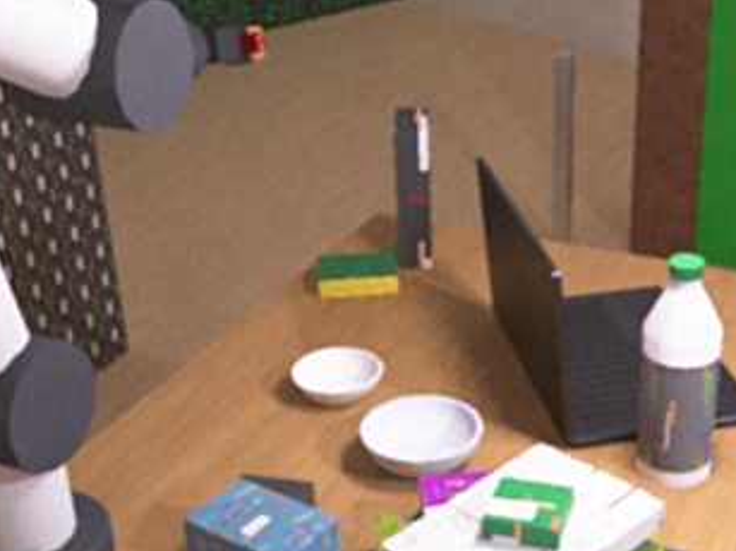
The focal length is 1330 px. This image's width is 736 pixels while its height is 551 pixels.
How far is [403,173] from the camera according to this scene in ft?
5.23

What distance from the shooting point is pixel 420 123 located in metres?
1.60

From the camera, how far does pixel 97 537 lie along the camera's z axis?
112.9cm

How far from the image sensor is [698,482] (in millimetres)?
1205

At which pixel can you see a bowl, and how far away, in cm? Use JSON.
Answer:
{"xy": [336, 374], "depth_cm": 141.0}

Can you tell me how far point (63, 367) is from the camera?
3.489ft

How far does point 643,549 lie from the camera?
1.07m

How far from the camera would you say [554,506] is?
1.03 m

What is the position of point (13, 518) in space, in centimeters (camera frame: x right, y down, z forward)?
(-28.5, 19.7, 108.9)

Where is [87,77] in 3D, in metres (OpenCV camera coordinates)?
(-0.211, -0.149, 1.037)

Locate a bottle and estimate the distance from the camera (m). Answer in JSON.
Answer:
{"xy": [679, 379], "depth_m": 1.152}

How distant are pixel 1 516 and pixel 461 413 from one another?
437mm

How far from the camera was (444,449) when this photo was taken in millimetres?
1275
